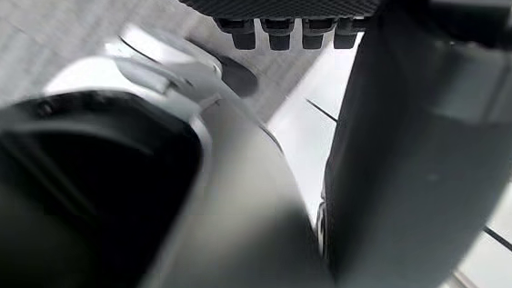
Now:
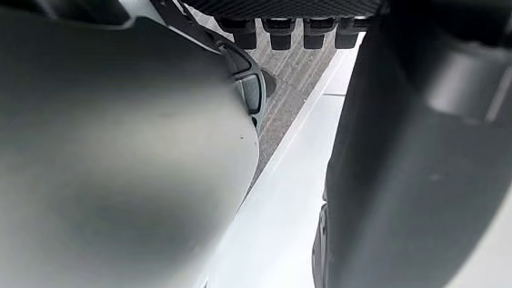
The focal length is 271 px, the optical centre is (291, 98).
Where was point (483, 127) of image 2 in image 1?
on the gripper
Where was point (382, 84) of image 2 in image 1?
on the gripper
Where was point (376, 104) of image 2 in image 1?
on the gripper
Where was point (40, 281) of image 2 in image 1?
out of view
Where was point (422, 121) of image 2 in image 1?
on the gripper
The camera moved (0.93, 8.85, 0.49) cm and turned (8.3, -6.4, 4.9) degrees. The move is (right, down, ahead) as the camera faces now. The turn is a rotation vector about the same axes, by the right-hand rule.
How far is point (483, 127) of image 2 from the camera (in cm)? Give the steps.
Match in image 1: it moves with the camera, so can't triangulate
Depth ≈ 4.8 cm
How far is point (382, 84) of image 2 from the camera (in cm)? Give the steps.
Match in image 1: it moves with the camera, so can't triangulate
Depth ≈ 5.7 cm
